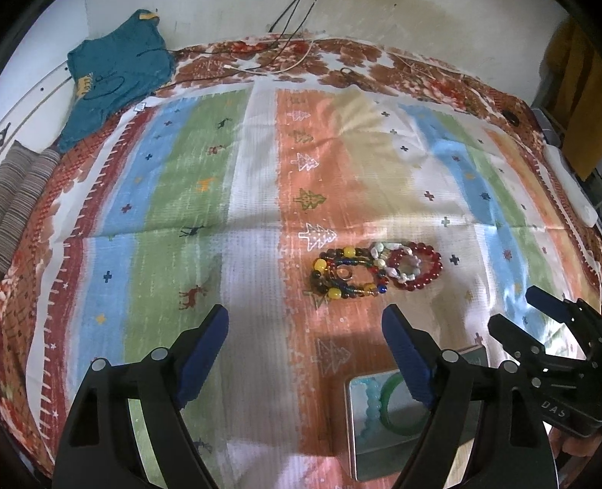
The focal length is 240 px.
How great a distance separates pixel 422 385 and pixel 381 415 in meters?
0.163

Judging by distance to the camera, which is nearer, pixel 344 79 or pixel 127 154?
pixel 127 154

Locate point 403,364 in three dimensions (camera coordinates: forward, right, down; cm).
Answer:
(8.3, 4.3, 5.1)

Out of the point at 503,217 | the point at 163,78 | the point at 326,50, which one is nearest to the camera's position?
the point at 503,217

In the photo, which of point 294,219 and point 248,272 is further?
point 294,219

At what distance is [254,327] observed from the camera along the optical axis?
21.3cm

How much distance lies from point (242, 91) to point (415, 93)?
507 mm

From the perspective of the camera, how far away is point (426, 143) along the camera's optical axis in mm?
400

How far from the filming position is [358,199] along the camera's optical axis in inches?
11.99

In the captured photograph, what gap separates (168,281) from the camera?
0.228m

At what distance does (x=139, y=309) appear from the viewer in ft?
0.687

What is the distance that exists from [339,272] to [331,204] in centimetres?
9.4

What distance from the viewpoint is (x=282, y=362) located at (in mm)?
197

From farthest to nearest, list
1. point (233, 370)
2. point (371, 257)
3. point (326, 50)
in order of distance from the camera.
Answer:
point (326, 50) > point (371, 257) > point (233, 370)

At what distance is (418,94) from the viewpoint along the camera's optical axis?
547 mm

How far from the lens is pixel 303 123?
38.6cm

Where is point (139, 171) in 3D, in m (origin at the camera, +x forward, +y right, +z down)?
(0.312, -0.272, -0.122)

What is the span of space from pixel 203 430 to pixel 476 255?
15.57 inches

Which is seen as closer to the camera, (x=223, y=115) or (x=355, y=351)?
(x=355, y=351)

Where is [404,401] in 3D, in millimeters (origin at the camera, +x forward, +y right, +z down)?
(180, 103, 157)

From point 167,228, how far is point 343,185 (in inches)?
9.50

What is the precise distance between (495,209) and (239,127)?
1.617 ft

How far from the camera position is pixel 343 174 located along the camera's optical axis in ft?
1.077
